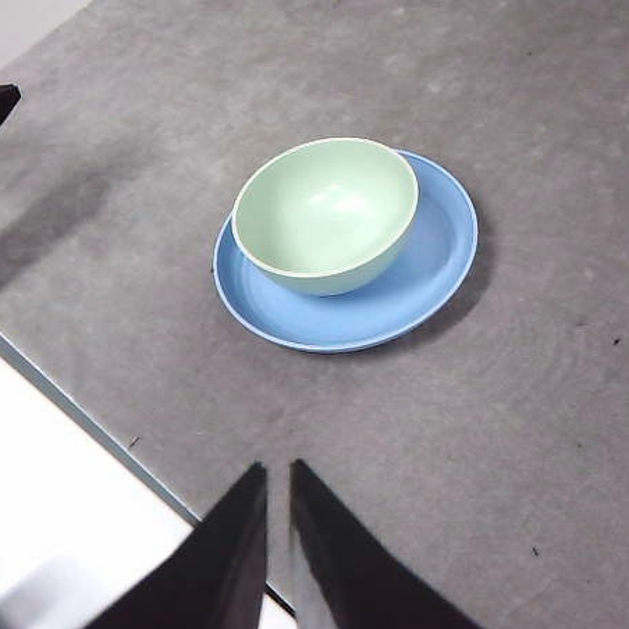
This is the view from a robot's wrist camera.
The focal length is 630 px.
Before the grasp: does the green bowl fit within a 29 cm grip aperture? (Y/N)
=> Y
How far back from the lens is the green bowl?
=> 50.2 cm
